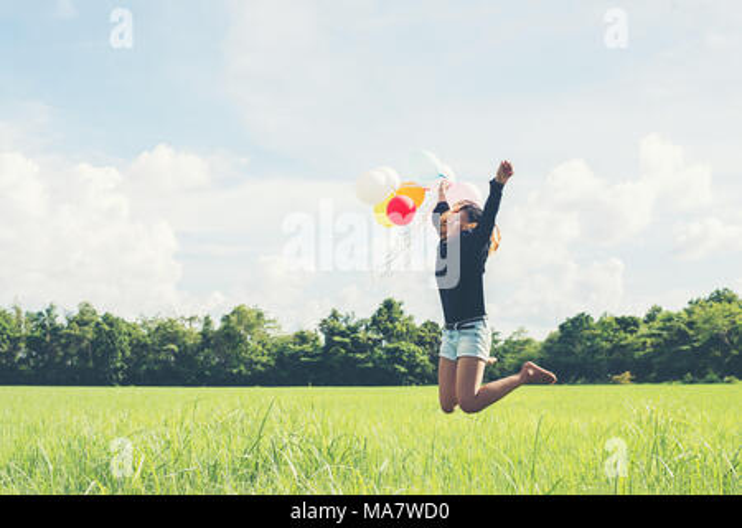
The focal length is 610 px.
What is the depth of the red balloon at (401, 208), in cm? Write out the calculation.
Opposite edges: (385, 210), (416, 210)
Actual span ~ 28.4 cm
Apparent span = 416 - 385 = 31 px
Distance from the camera = focal length * actual span / apparent span = 610 * 28.4 / 31 = 558.8 cm
